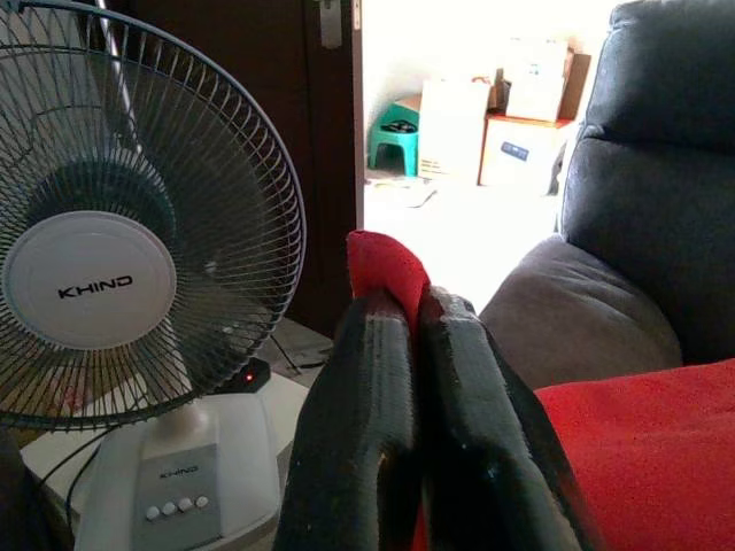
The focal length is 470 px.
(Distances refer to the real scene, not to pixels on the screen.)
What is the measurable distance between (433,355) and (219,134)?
363mm

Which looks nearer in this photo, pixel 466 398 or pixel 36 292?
pixel 466 398

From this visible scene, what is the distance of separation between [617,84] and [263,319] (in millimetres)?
693

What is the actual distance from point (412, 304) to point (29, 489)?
84.8cm

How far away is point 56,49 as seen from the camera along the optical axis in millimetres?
320

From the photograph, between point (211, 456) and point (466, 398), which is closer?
point (466, 398)

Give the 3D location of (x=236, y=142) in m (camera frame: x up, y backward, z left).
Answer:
(0.111, -0.388, 0.114)

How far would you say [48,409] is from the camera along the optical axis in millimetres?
380

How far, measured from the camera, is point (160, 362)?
416mm

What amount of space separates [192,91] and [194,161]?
2.15 inches

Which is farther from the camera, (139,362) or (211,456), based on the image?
(211,456)

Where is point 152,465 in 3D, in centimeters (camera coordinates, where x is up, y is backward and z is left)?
(-24.5, -59.7, 28.4)

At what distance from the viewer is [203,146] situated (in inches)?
15.00

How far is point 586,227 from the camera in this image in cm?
77.5

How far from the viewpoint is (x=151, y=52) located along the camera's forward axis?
1.123 ft

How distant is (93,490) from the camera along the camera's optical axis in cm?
59.9

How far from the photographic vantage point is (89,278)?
30.0cm
